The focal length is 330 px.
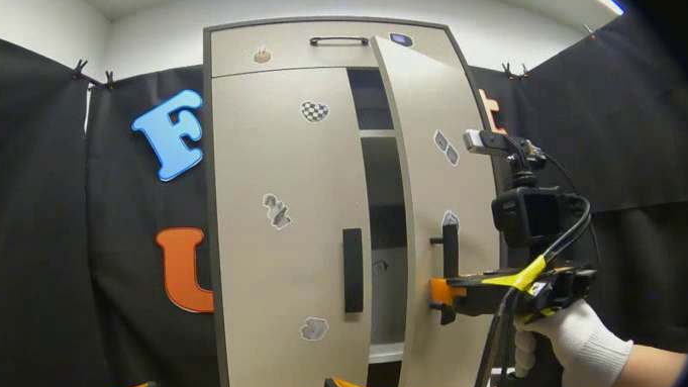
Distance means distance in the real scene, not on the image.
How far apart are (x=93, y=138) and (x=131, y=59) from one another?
0.945 metres

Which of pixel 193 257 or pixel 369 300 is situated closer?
pixel 369 300

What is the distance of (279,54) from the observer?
0.568 meters

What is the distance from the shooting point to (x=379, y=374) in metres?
0.531

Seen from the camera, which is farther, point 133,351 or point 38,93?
point 133,351

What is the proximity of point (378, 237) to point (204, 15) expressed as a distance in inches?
70.53

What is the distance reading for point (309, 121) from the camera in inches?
21.55

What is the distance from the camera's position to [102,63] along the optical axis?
1395 mm

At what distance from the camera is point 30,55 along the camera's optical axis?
20.90 inches

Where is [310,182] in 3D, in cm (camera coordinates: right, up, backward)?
(-5.4, 2.1, -52.8)

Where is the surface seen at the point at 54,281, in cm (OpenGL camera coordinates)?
(-75.4, -24.0, -56.6)

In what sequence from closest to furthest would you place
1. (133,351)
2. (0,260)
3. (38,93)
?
1. (0,260)
2. (38,93)
3. (133,351)

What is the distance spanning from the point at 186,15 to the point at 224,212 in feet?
6.000

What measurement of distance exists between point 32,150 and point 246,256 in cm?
71.4

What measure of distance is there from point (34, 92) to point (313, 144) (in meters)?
0.827

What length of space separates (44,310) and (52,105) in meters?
0.698

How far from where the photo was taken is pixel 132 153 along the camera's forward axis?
93.0 cm

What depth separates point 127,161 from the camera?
2.985ft

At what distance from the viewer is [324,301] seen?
19.85 inches

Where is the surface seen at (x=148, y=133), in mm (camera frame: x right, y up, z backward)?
(-648, 262, -951)

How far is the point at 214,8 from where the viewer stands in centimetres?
159.3

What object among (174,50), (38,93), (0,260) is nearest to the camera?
(0,260)
